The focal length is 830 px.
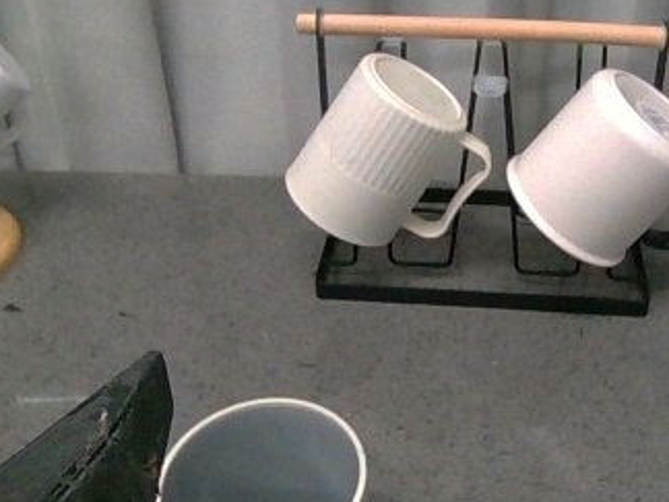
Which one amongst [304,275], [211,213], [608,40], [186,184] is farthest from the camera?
[186,184]

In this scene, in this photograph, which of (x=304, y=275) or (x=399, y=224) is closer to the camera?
(x=399, y=224)

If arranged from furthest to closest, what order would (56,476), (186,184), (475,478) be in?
(186,184), (475,478), (56,476)

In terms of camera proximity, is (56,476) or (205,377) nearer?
(56,476)

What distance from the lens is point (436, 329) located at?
536 millimetres

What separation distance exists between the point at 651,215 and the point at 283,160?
1.102 ft

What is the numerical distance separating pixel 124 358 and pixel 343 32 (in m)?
0.25

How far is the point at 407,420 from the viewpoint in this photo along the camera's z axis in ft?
1.56

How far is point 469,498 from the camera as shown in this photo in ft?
1.40

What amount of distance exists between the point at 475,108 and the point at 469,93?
2.6 centimetres

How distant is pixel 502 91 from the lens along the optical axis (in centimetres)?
47.9

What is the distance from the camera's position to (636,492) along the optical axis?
0.42 m

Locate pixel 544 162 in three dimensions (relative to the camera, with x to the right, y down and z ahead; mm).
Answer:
(125, -53, 480)

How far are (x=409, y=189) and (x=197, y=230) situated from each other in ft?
0.70

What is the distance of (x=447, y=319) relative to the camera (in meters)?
0.54

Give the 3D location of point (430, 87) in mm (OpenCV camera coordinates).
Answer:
(61, -103, 512)

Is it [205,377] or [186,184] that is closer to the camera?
[205,377]

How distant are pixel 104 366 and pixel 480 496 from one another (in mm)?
245

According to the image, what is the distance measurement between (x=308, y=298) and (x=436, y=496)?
0.18 meters

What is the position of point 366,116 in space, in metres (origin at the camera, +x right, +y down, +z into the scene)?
(0.019, -0.079, 0.479)

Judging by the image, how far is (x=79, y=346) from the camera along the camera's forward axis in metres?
0.55

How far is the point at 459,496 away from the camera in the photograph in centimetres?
42.8

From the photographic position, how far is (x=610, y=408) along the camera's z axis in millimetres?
469
